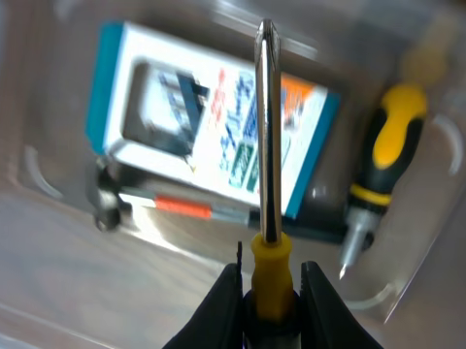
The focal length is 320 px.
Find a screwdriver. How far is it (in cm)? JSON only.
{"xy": [394, 130], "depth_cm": 17.6}
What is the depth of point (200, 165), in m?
0.190
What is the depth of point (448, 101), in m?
0.196
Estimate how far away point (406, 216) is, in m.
0.215
